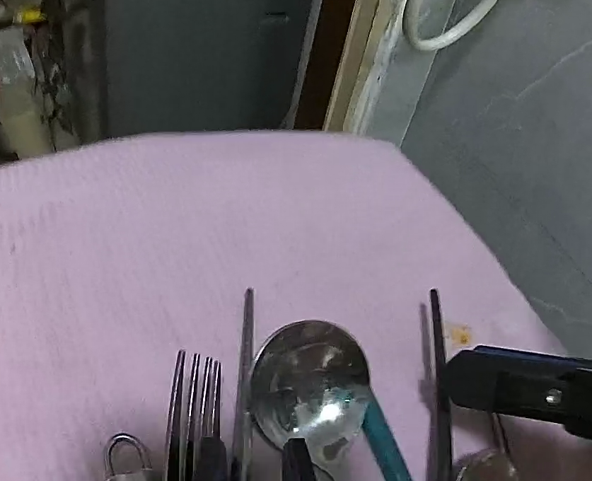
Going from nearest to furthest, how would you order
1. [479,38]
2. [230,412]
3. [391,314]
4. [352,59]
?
[230,412] → [391,314] → [479,38] → [352,59]

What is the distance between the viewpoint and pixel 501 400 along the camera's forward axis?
12.5 cm

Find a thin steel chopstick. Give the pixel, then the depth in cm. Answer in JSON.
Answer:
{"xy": [246, 414], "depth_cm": 13.2}

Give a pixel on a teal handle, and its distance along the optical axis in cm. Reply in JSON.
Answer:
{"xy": [391, 464], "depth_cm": 13.1}

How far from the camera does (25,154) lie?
4.134 ft

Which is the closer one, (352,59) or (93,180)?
(93,180)

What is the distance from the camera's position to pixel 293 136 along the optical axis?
0.254 meters

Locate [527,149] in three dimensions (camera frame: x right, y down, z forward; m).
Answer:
(0.347, -0.154, 0.584)

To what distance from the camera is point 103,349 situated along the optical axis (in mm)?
135

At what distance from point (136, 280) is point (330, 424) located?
8.9 cm

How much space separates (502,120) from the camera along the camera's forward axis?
24.07 inches

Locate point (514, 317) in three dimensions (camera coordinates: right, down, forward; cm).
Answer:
(11.2, 3.3, 20.0)

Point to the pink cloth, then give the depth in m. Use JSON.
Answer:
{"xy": [13, 286], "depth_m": 0.140}

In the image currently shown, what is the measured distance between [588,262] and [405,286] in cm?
49.5

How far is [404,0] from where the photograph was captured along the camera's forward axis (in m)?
0.589

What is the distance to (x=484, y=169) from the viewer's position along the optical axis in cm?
66.7

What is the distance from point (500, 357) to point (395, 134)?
2.365ft

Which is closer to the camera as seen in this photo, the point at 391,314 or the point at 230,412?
the point at 230,412

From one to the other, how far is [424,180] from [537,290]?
47.2cm

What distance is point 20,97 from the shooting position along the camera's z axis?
3.677 feet
